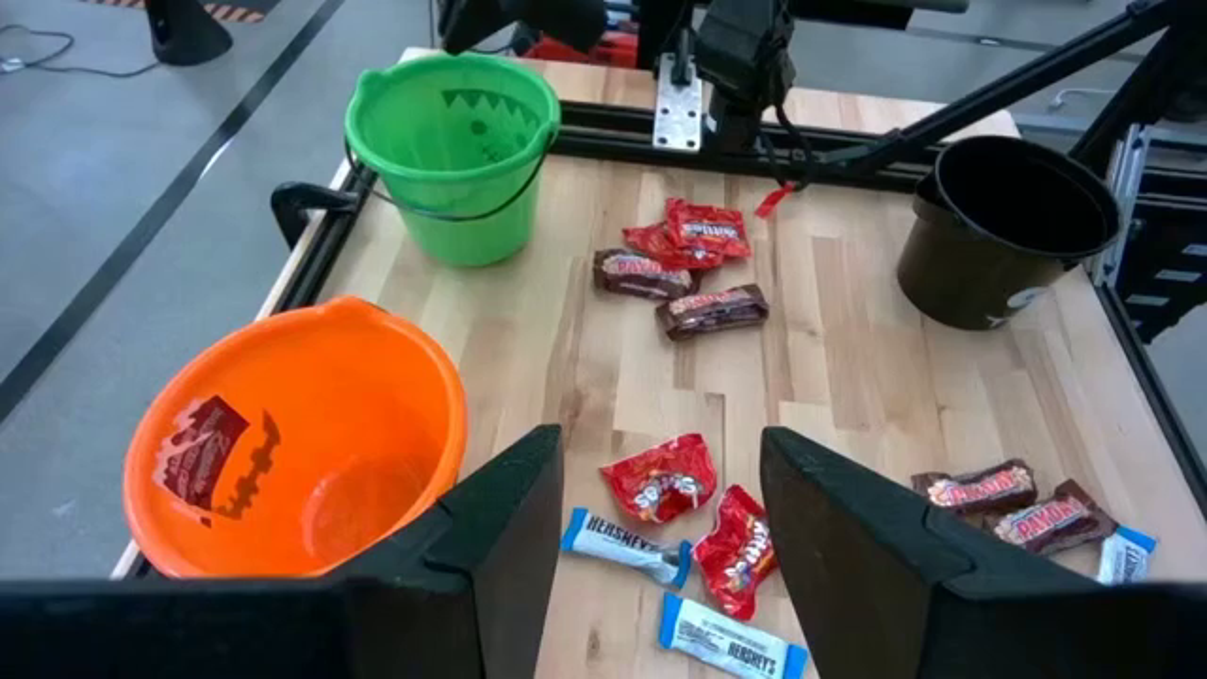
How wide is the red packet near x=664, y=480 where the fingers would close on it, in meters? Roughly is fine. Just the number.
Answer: 0.05
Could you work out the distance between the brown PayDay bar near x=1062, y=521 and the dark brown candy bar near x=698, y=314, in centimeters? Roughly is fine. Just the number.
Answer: 30
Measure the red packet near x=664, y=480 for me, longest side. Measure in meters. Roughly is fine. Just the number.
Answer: 0.08
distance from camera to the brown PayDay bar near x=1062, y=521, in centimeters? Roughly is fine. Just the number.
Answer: 43
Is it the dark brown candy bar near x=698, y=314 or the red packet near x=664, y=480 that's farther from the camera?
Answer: dark brown candy bar
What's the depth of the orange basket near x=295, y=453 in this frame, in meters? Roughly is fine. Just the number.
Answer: 0.41
